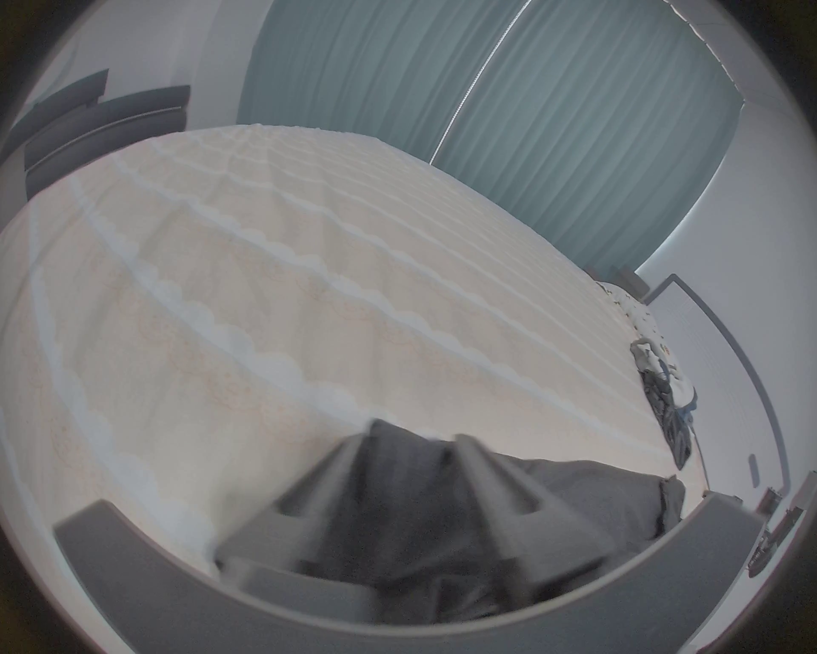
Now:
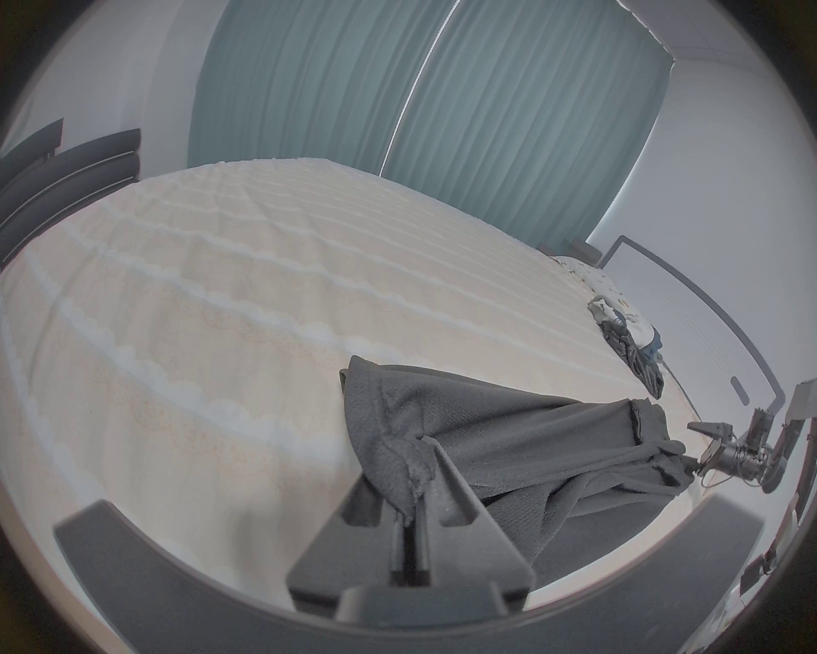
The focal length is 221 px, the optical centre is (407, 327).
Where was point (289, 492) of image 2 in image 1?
moved
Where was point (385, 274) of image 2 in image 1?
[407, 282]
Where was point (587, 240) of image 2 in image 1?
[637, 271]
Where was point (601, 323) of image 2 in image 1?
[643, 372]
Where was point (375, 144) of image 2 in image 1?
[430, 129]
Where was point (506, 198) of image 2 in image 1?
[561, 209]
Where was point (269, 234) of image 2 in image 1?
[270, 208]
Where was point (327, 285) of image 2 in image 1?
[319, 290]
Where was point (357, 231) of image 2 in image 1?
[387, 217]
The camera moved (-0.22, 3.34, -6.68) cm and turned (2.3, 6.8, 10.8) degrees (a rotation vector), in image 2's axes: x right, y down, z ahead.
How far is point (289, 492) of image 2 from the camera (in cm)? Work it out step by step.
In image 1: it moved, so can't triangulate
Depth ≈ 7.8 cm
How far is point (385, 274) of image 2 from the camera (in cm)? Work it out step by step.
In image 1: (407, 282)
Lens distortion: small
Corrected for the turn = (407, 282) rotated by (-2.3, -6.8, -10.8) degrees = (373, 294)
Parallax in y = 294 − 274 = 20 px
Pixels from centre = 294 − 327 = -33 px
Depth = (focal length × move down − pixels from centre × move ahead) ÷ parallax = (221 × 3.34 − (-33) × (-6.68)) ÷ 20 = (738.14 − 220.44) ÷ 20 = 517.7 ÷ 20 = 25.9 cm
